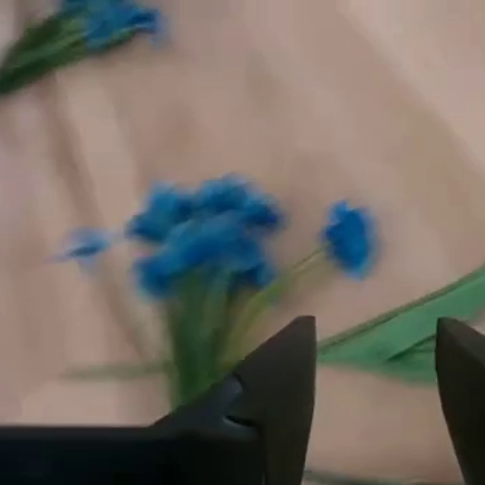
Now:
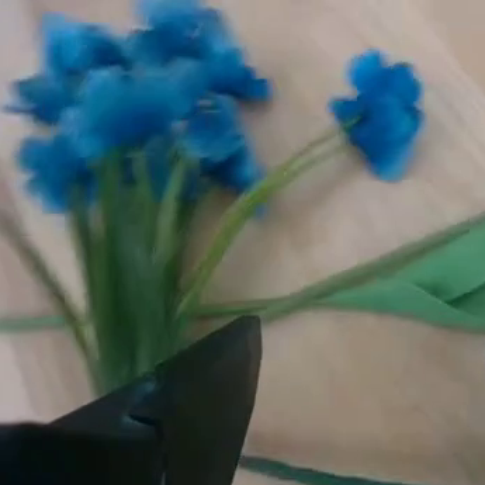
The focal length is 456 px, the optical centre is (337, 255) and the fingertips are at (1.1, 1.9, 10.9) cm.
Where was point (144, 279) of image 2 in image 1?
[204, 342]
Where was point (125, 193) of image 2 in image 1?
[193, 291]
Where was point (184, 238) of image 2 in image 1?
[227, 316]
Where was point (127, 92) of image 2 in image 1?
[196, 235]
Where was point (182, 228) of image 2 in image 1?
[227, 310]
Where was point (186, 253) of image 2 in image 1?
[227, 326]
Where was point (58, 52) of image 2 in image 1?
[158, 205]
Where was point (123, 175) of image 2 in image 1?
[190, 280]
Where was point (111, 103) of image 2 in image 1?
[188, 242]
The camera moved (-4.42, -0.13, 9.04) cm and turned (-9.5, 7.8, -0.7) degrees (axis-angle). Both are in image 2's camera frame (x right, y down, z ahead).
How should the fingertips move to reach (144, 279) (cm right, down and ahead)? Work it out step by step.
In image 1: (204, 342)
Lens distortion: small, but the shift is too small to rely on once the turn is undone
Depth by eye ≈ 15.1 cm
Right of the camera = (x - centre x) · depth / focal length = (144 - 337) · 15.1 / 456 = -6.4 cm
Down from the camera = (y - centre y) · depth / focal length = (279 - 255) · 15.1 / 456 = 0.8 cm
From the fingertips = (right, down, depth) - fingertips = (-6.4, 0.8, 15.1) - (1.1, 1.9, 10.9) = (-7.5, -1.1, 4.2) cm
Is that point where the fingertips would close? no
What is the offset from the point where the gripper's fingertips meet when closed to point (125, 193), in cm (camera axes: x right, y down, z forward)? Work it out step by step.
In image 1: (193, 291)
Lens distortion: small, but the shift is too small to rely on once the turn is undone
Depth by eye ≈ 14.7 cm
Right of the camera = (x - centre x) · depth / focal length = (125 - 337) · 14.7 / 456 = -6.8 cm
Down from the camera = (y - centre y) · depth / focal length = (193 - 255) · 14.7 / 456 = -2.0 cm
From the fingertips = (right, down, depth) - fingertips = (-6.8, -2.0, 14.7) - (1.1, 1.9, 10.9) = (-7.9, -3.9, 3.8) cm
Is that point where the fingertips would close? no
